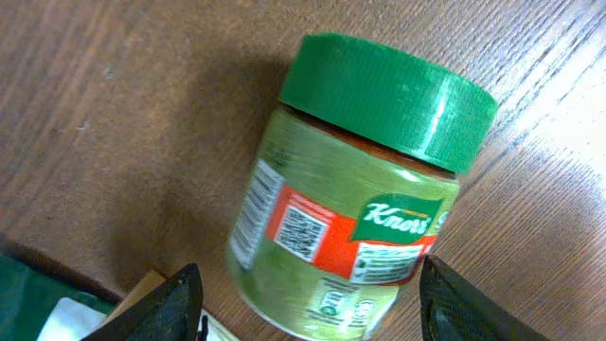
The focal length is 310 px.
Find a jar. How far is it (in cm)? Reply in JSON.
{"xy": [380, 124], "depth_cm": 7.7}
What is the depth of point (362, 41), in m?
0.077
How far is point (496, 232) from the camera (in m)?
0.154
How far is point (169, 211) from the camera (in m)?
0.152
